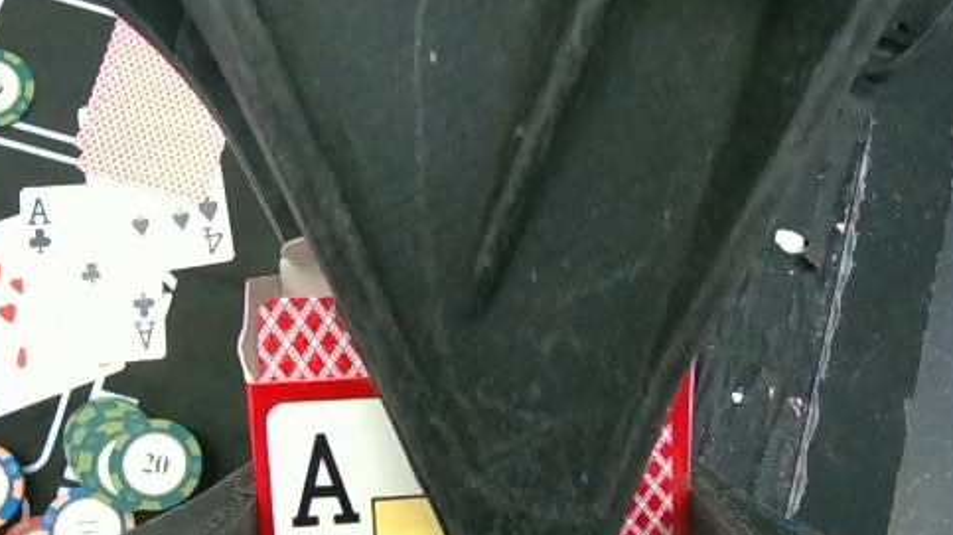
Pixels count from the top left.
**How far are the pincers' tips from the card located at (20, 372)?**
about 303 millimeters

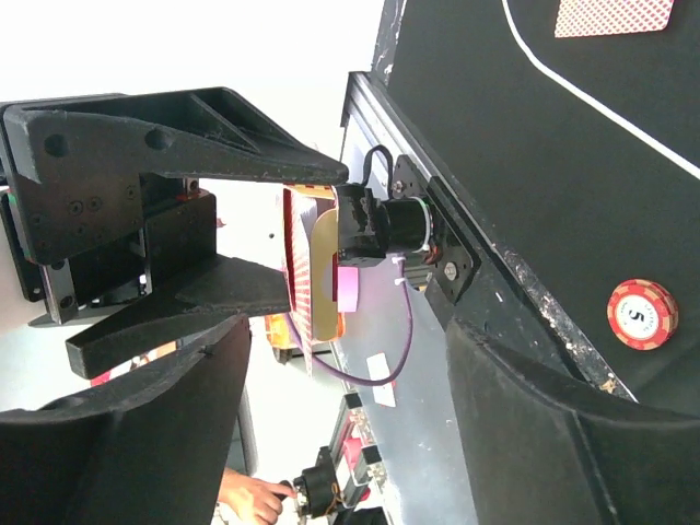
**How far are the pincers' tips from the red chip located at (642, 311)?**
about 207 millimeters

